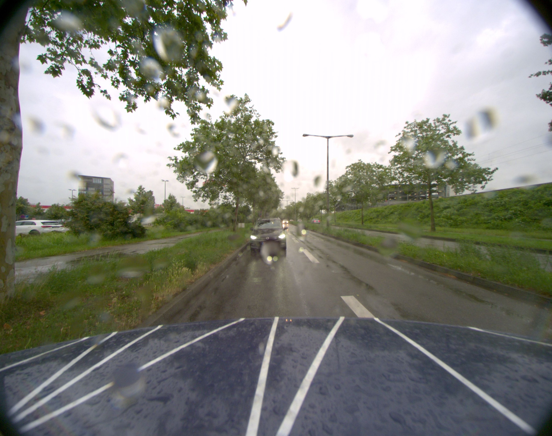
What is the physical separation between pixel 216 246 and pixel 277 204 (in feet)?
162

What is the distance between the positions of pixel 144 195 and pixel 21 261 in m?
22.2

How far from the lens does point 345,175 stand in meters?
36.1

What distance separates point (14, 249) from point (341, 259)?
14.6m

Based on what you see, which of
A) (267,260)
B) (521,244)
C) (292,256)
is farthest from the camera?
(521,244)

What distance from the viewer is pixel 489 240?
12.8 meters

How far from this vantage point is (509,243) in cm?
1095

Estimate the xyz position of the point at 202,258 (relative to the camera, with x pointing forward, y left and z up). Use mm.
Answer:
(7064, 2719, -1379)

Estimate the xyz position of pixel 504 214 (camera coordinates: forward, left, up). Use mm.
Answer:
(22899, -26907, 624)

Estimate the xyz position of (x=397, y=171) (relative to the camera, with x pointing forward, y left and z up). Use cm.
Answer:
(1987, -1237, 502)

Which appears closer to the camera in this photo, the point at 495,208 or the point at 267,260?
the point at 267,260

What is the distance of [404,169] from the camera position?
21.1 m

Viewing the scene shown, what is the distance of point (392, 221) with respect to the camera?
4270 cm

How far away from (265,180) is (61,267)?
93.4 feet

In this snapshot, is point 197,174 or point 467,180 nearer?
point 197,174

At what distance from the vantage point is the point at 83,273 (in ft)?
15.6

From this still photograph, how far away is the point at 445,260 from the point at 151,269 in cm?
896

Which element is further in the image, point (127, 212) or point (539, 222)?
point (539, 222)

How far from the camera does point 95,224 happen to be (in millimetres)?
12834

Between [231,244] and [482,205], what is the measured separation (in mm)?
35506

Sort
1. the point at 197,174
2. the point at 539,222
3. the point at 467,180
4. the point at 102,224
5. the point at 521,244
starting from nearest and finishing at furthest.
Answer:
the point at 521,244 < the point at 102,224 < the point at 197,174 < the point at 467,180 < the point at 539,222

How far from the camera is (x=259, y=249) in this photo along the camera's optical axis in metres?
8.88

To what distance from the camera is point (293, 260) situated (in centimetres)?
783
